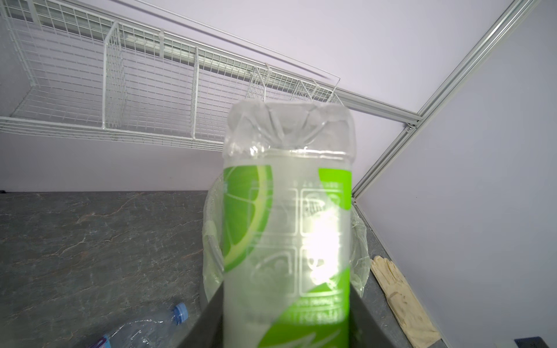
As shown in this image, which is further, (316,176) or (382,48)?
(382,48)

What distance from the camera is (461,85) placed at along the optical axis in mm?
634

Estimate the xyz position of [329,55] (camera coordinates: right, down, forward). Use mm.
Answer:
(113, -256, 465)

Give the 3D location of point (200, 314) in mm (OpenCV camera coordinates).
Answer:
(-30, 49, 72)

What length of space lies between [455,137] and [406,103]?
0.619 feet

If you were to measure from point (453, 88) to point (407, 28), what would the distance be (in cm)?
31.0

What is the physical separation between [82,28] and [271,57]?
30.5 cm

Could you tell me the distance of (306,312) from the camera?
65 millimetres

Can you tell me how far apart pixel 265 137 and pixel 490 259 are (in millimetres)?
816

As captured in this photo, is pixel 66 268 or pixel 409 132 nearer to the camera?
pixel 66 268

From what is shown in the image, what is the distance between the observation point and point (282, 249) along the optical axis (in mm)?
66

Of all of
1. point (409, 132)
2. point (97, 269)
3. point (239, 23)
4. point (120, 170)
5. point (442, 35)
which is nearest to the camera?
point (239, 23)

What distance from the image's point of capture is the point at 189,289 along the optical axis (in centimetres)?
43.5

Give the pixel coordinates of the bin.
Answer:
(211, 237)

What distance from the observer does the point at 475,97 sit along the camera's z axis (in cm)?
60.5

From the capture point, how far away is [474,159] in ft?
1.977

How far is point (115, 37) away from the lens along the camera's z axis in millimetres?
306

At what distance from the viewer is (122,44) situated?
32.2cm
